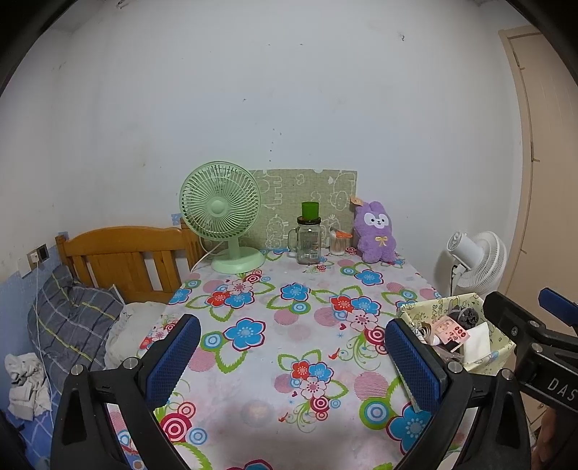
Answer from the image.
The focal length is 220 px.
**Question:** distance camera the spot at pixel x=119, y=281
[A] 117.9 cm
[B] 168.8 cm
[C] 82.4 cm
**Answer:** C

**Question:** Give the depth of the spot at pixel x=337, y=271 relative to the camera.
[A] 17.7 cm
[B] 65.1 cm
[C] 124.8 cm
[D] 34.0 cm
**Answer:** B

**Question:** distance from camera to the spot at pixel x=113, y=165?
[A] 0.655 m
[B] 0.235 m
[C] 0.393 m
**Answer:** A

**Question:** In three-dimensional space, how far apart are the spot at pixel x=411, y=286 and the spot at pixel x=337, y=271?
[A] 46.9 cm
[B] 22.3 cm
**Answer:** B

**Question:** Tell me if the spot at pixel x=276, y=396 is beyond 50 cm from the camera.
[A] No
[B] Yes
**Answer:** A

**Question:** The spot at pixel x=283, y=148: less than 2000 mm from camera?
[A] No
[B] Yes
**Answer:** B

